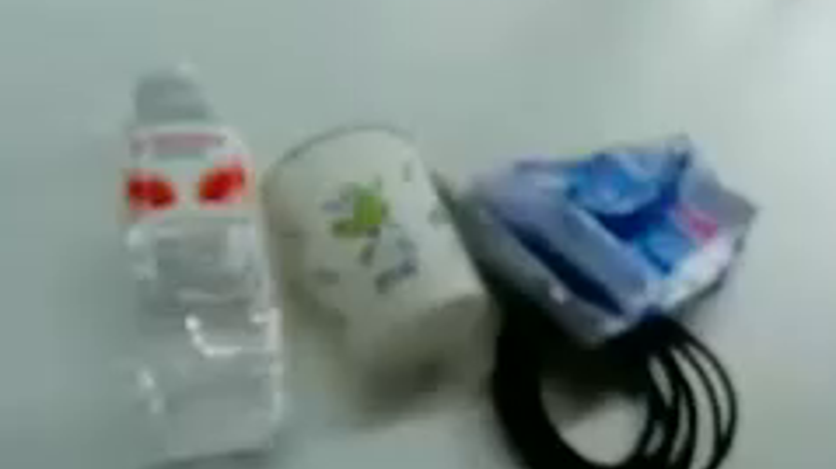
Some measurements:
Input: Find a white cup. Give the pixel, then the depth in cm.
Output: column 372, row 239, 26 cm
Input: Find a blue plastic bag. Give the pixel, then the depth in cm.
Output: column 620, row 225, 33 cm
